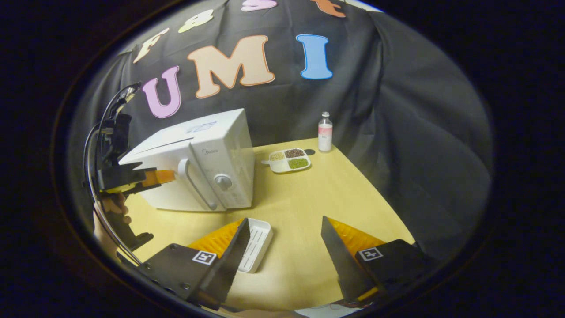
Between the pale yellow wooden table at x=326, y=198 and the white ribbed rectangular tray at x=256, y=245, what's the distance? About 239 millimeters
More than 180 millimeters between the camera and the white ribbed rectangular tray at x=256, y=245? Yes
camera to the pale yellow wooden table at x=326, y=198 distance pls About 380 millimeters
